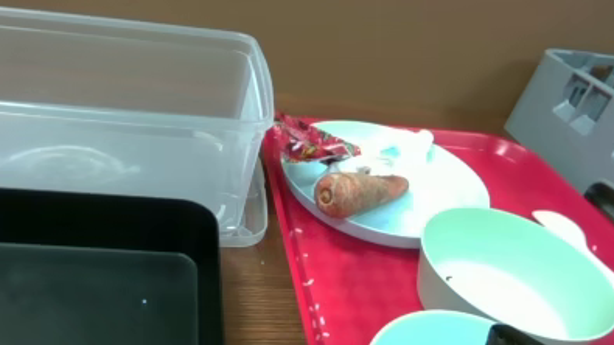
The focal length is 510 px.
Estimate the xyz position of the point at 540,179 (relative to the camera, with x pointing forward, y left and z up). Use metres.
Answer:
(0.539, -0.231, -0.007)

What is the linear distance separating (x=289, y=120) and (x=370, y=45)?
9.45 inches

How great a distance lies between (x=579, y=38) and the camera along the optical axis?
25.68 inches

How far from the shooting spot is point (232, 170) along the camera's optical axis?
1.100 feet

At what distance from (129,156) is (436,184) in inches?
11.38

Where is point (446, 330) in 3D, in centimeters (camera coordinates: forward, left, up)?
(28.7, -7.5, -8.6)

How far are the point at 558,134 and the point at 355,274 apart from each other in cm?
32.9

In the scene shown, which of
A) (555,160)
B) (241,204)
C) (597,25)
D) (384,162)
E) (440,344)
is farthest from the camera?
(597,25)

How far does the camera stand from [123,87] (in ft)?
1.506

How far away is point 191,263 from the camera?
1.122 feet

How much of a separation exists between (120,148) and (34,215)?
0.074 meters

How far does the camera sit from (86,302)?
0.959 feet

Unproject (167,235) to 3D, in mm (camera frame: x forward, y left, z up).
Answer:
(339, 97, -44)

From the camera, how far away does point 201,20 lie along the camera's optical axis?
0.556 meters

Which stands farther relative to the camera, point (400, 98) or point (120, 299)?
point (400, 98)

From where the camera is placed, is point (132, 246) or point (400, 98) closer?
point (132, 246)

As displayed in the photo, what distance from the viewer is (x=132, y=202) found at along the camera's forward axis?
0.323 m

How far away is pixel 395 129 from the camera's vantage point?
0.539m

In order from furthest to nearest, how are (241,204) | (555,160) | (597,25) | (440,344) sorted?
1. (597,25)
2. (555,160)
3. (241,204)
4. (440,344)

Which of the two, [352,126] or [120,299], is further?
[352,126]

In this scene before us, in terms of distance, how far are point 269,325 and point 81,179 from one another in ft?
0.513

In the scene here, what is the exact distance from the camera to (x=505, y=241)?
0.388m

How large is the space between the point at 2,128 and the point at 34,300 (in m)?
0.108
